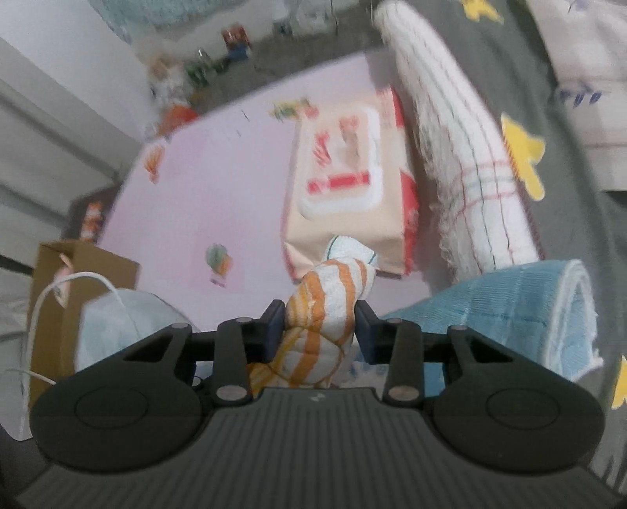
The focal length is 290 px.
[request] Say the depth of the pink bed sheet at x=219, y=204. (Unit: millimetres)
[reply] 373 mm
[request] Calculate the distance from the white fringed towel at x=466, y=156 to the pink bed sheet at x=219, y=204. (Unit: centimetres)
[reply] 30.7 cm
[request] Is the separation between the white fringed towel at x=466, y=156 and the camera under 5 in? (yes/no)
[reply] No
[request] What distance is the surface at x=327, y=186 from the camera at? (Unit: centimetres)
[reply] 24.9 cm
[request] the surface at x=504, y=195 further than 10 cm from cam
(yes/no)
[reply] Yes
